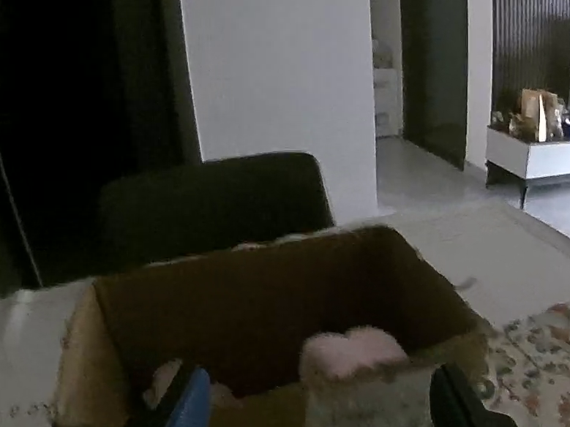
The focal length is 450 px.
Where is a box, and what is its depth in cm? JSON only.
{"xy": [237, 313], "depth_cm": 34.2}
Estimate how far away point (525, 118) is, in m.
2.263
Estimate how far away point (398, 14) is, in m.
3.262
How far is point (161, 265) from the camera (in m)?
0.311
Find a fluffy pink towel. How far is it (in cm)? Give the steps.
Position in the image: (326, 355)
Endpoints: (300, 363), (399, 345)
Apparent span = √((399 - 300)² + (363 - 345)²) = 101 px
Real span ≈ 5.9 cm
Depth = focal length × real span / apparent span = 450 × 5.9 / 101 = 26.3 cm
